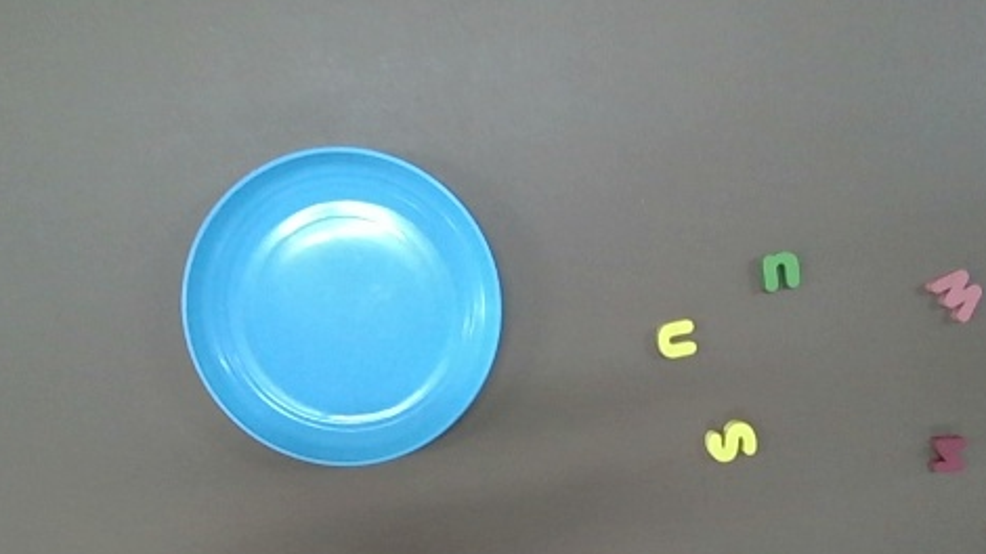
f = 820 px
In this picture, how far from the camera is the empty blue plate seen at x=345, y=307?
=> Approx. 20.5 inches.
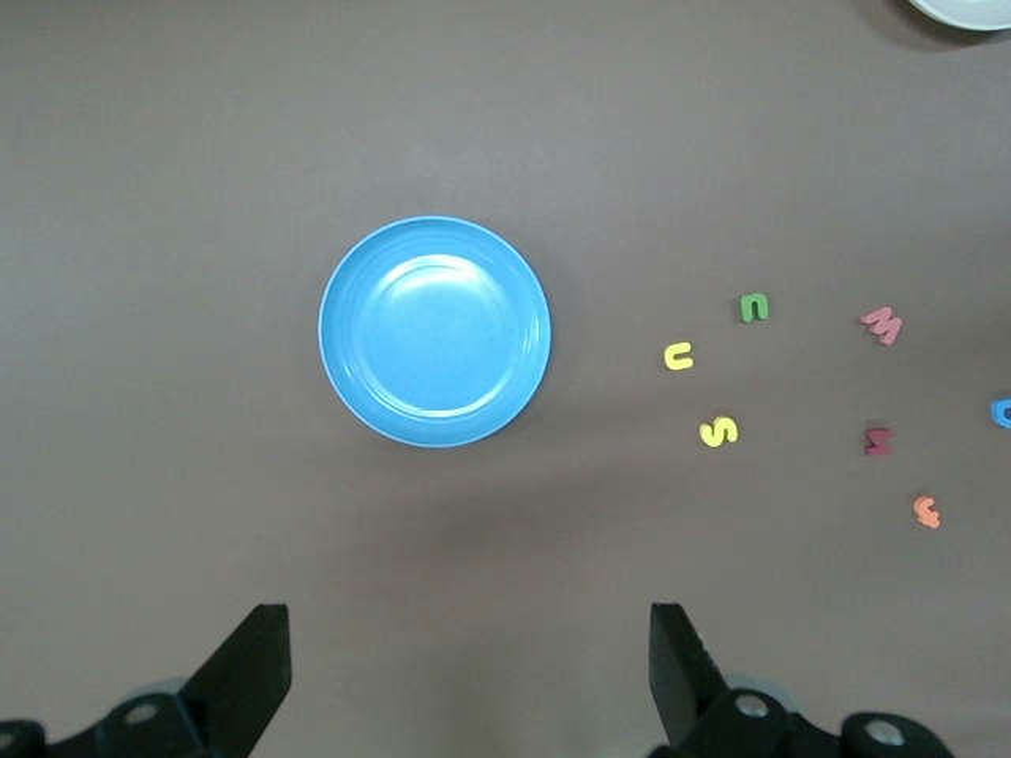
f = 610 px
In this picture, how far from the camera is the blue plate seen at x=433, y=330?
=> Approx. 21.2 inches.
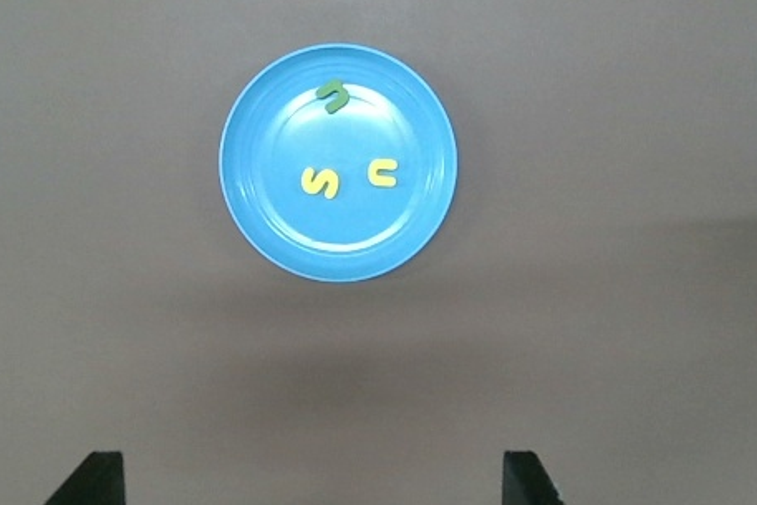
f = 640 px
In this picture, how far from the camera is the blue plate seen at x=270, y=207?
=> Approx. 21.9 inches.
